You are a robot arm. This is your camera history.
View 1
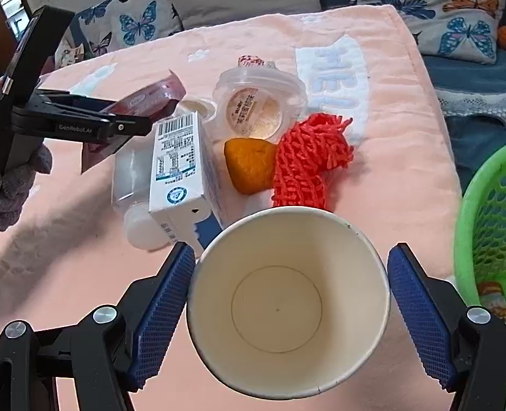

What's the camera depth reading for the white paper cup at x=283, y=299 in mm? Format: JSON {"value_mm": 121}
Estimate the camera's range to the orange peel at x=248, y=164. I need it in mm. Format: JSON {"value_mm": 283}
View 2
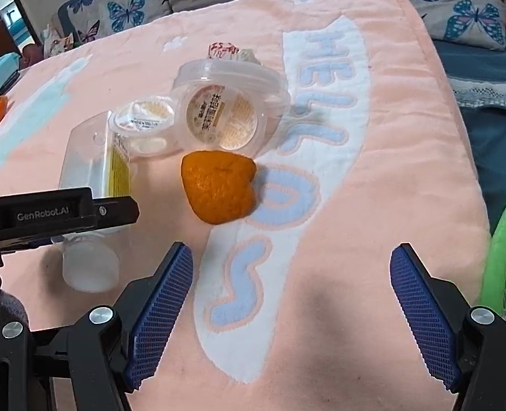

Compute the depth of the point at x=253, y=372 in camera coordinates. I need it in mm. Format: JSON {"value_mm": 161}
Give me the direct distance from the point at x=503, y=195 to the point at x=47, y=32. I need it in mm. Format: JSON {"value_mm": 2060}
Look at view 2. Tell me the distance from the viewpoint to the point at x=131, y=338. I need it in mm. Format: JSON {"value_mm": 76}
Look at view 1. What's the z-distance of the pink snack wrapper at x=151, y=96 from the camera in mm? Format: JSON {"value_mm": 305}
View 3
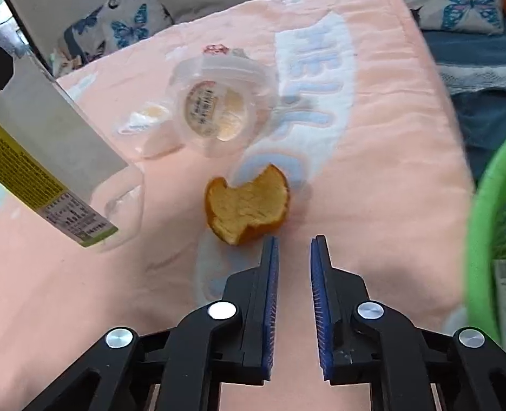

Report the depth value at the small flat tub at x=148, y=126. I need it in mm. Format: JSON {"value_mm": 292}
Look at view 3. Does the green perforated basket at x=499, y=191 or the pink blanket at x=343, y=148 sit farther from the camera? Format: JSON {"value": "pink blanket"}
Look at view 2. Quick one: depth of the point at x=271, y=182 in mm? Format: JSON {"value_mm": 238}
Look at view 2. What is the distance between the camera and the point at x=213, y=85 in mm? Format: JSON {"value_mm": 230}
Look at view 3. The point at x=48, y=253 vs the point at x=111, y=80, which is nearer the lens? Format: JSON {"value": "point at x=48, y=253"}
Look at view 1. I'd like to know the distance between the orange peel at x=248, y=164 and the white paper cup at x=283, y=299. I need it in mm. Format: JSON {"value_mm": 177}
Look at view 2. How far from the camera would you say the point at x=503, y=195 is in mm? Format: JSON {"value_mm": 462}
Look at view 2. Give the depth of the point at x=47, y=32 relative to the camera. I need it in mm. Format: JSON {"value_mm": 1404}
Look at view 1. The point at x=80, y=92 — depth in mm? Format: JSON {"value_mm": 600}
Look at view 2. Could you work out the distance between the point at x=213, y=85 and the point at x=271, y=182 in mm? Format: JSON {"value_mm": 82}
